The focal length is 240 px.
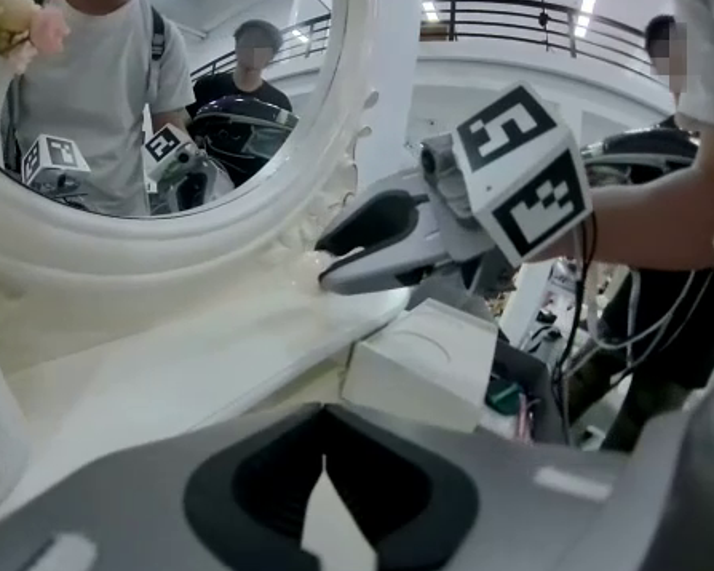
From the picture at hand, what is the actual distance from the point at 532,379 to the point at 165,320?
0.527 m

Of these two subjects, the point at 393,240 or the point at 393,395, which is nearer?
the point at 393,240

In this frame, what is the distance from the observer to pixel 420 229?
166mm

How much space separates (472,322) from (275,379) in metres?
0.355

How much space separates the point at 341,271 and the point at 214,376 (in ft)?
0.409

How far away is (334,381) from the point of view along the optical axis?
307 millimetres

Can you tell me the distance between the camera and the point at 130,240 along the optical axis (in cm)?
12.3

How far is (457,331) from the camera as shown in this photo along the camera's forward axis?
0.372 m

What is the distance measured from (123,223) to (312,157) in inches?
8.64

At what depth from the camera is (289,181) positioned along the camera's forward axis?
0.253m

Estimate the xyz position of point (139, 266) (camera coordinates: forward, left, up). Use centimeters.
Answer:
(13.3, 15.8, 1.5)

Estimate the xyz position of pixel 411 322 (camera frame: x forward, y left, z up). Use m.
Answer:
(0.366, -0.083, -0.056)

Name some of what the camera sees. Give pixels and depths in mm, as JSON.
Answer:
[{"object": "open drawer", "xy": [427, 360], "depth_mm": 275}]

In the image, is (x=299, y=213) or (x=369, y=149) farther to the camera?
(x=369, y=149)

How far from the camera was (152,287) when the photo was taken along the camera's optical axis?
14.9 cm

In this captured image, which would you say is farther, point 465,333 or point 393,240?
point 465,333

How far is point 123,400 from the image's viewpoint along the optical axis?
3.95 inches

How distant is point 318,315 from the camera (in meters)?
0.280
